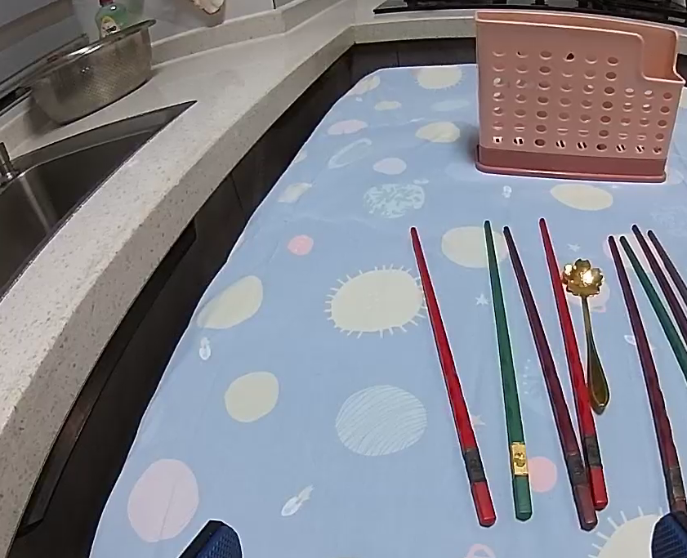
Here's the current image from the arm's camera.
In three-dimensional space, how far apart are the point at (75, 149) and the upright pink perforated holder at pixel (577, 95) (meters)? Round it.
They're about 0.66 meters apart.
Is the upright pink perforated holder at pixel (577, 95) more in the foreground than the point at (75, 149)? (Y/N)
Y
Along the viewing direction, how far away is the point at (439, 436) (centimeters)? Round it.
Maybe 24 centimeters.
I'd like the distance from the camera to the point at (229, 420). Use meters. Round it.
It's about 0.28 meters away.
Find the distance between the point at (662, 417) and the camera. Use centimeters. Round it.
22 centimeters, roughly.
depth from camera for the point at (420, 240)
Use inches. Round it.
Roughly 15 inches.
